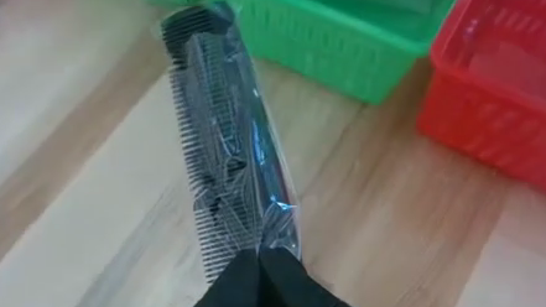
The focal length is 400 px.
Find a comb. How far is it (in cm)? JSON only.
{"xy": [243, 208], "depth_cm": 11.6}
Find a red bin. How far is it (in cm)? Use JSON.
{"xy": [521, 107], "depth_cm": 13.1}
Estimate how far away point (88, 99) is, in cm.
21.6
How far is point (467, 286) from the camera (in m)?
0.16
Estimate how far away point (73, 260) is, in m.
0.18
